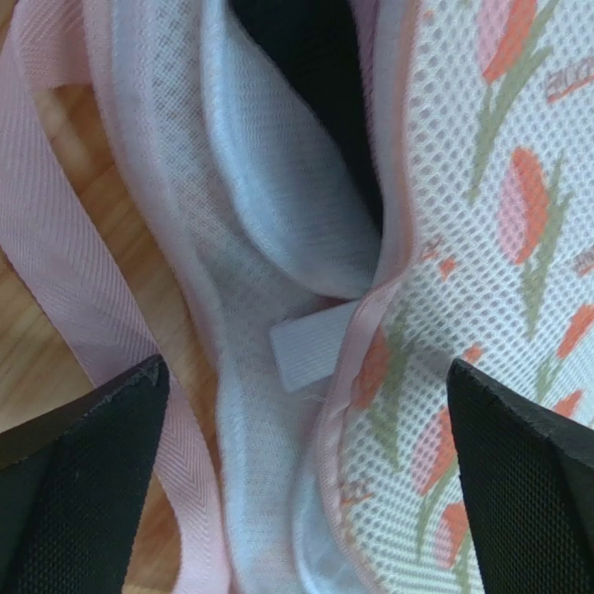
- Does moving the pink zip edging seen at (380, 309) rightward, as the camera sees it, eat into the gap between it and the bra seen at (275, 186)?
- No.
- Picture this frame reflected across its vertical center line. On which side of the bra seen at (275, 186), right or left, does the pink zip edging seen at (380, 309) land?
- Left.
